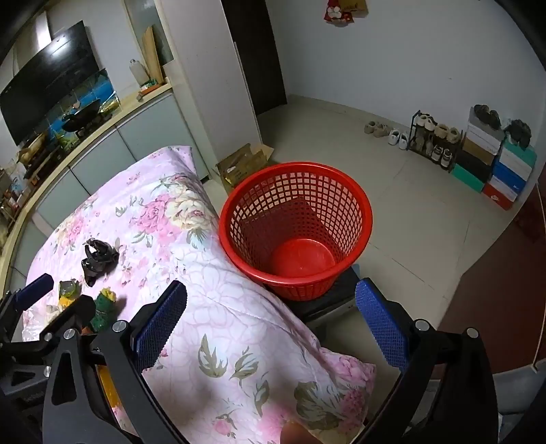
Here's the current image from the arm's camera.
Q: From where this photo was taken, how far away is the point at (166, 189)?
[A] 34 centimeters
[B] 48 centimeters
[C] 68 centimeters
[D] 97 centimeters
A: [A] 34 centimeters
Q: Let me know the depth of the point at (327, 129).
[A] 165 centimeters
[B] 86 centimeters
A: [A] 165 centimeters
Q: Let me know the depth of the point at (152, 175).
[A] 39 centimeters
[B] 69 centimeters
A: [A] 39 centimeters
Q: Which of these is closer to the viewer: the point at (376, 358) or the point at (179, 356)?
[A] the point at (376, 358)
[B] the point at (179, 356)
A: [B] the point at (179, 356)
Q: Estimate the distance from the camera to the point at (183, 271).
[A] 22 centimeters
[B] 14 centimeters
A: [A] 22 centimeters
